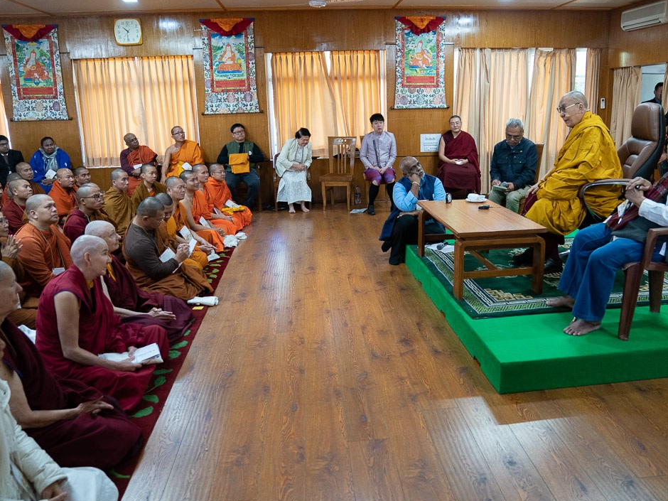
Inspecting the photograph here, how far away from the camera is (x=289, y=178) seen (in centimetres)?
755

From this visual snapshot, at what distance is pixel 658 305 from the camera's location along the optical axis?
3.14 meters

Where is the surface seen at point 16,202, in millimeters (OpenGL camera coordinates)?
(-2591, 396, -4722)

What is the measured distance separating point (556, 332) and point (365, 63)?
18.6 ft

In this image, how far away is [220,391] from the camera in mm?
2844

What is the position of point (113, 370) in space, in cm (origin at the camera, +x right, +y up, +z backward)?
(-102, -56, -266)

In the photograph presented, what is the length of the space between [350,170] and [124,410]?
5.67 metres

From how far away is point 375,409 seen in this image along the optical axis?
2.61 meters

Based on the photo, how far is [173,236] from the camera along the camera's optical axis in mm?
4753

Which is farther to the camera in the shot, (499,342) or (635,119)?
(635,119)

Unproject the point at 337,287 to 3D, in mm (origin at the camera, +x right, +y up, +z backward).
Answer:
(27, -286, -4362)

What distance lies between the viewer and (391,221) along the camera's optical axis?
16.3ft

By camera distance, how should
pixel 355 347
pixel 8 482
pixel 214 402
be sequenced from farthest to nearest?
pixel 355 347
pixel 214 402
pixel 8 482

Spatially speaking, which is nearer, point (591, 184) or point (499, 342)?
point (499, 342)

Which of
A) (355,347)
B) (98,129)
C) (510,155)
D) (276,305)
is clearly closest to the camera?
(355,347)

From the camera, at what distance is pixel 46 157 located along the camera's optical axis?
7.72 metres

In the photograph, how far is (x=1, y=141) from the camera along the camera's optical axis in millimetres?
7373

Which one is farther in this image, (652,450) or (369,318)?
(369,318)

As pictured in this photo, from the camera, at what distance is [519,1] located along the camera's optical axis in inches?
271

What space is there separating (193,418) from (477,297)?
1.85m

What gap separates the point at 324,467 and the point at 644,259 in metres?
1.85

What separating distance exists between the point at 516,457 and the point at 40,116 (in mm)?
7879

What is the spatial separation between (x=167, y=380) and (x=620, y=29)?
7374 mm
